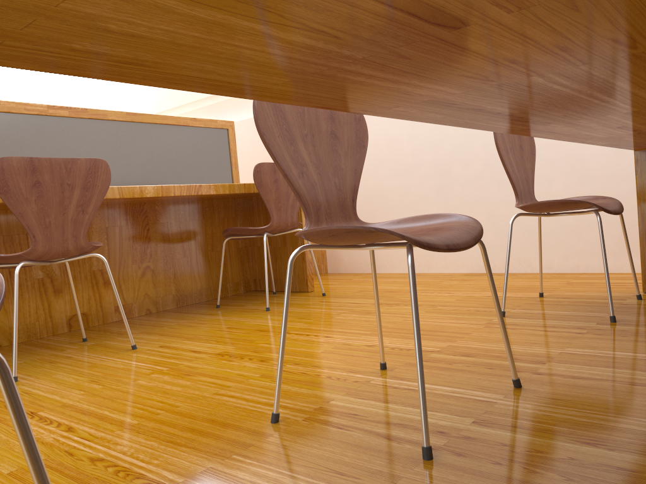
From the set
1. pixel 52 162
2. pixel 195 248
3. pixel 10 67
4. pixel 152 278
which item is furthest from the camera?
pixel 195 248

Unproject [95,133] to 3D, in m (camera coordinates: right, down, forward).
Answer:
(-1.09, -0.52, 2.68)

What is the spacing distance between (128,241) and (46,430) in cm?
159

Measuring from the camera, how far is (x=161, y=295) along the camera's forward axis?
287 cm

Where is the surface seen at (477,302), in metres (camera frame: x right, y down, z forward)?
(0.64, 0.25, 2.31)

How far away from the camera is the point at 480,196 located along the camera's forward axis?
10.5 ft

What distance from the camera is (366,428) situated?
109cm

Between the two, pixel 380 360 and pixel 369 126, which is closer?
pixel 380 360

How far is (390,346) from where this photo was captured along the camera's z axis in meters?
1.72

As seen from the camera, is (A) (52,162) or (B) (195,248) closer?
(A) (52,162)

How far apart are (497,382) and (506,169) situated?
3.12ft

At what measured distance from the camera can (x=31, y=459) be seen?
1.56 feet

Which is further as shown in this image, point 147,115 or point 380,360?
point 147,115

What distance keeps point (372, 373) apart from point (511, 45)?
42.8 inches

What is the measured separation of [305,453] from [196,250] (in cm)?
218

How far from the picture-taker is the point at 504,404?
1.15 metres

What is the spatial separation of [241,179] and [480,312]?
2759mm

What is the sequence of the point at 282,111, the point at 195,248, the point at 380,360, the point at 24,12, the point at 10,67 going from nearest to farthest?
the point at 24,12 → the point at 10,67 → the point at 282,111 → the point at 380,360 → the point at 195,248

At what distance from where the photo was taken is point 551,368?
1.36m

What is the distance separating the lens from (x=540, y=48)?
1.70 feet

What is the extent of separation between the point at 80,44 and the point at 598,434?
3.25ft

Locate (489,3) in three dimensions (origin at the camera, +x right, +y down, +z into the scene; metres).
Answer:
(0.11, -0.16, 0.38)

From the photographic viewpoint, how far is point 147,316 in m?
2.74
